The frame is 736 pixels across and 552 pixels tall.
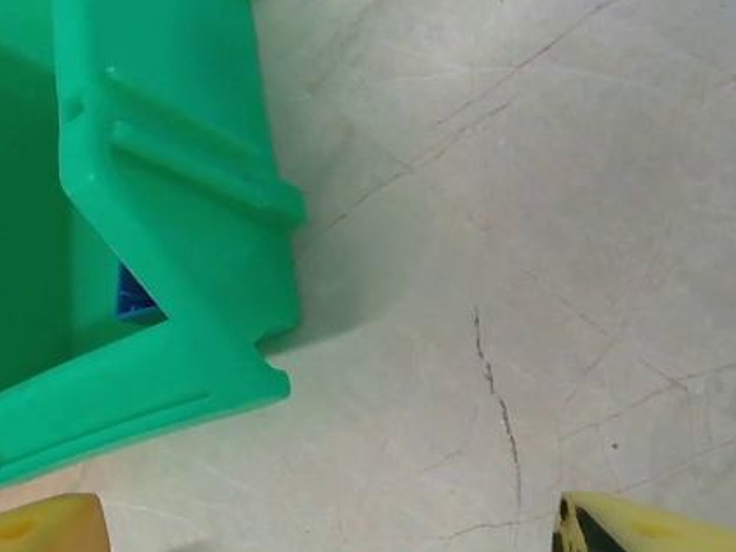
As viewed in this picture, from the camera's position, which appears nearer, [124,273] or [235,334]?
[235,334]

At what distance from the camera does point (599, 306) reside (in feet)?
0.491

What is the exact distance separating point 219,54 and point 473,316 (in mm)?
107

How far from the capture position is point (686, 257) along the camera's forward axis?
142mm

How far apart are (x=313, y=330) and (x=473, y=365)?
1.92 inches

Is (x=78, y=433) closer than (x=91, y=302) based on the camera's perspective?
Yes

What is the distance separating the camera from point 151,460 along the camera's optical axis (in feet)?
0.707

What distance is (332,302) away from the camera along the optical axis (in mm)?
188

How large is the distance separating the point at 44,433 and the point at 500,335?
126 millimetres

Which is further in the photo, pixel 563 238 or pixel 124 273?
pixel 124 273

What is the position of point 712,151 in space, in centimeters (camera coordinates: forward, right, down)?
(14.4, 7.0, -2.5)

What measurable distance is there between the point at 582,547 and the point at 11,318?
20.0 centimetres

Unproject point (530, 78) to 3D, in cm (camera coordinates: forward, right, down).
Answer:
(16.9, 3.9, -4.8)

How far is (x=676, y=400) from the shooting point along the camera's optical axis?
13.8 centimetres

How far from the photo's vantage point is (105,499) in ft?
0.735

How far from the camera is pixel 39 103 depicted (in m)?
0.264

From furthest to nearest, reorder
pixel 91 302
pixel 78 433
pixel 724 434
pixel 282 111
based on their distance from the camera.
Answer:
pixel 91 302
pixel 282 111
pixel 78 433
pixel 724 434

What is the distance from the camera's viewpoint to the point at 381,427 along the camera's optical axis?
0.567 feet

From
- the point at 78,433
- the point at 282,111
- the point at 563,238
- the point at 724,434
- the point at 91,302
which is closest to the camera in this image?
the point at 724,434

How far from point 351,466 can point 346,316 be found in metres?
0.039

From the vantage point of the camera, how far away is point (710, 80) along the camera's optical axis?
14.6 cm

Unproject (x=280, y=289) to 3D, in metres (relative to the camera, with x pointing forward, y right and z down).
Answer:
(0.185, -0.024, 0.004)

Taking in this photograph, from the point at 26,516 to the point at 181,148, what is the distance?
0.090 meters
